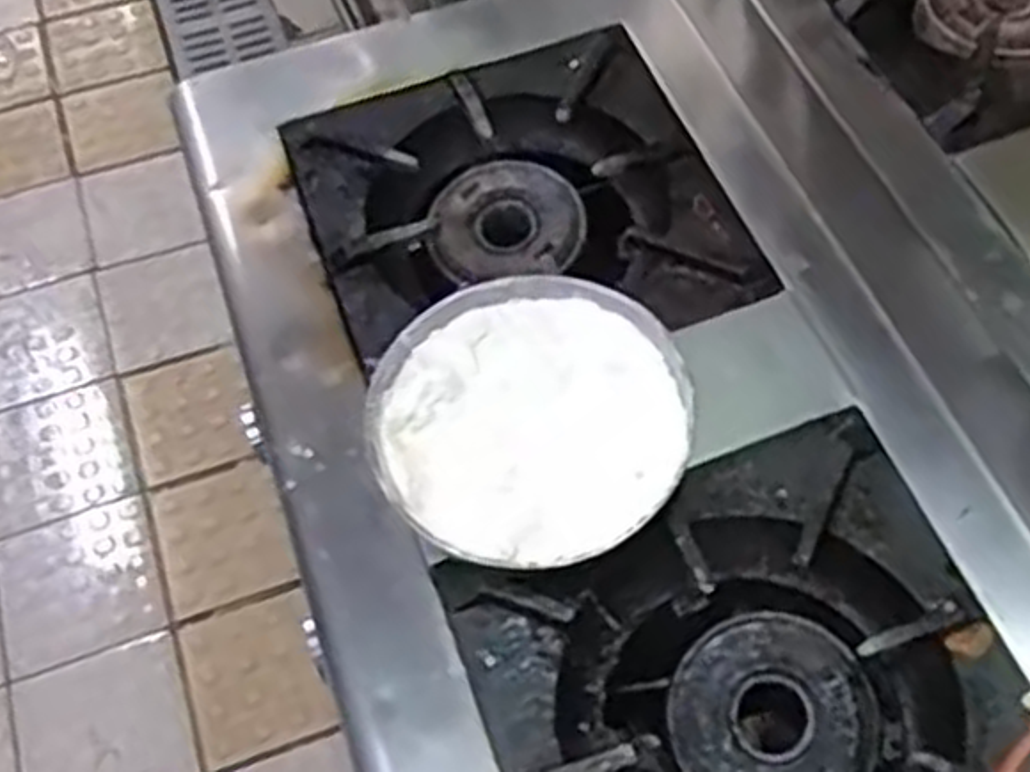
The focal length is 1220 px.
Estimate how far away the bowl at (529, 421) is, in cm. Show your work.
Endpoints: (363, 421), (693, 421)
True size ≈ 21.5 cm
Apparent size = 693 - 363 = 330 px
Distance = focal length · true size / apparent size = 1220 · 21.5 / 330 = 79.5 cm
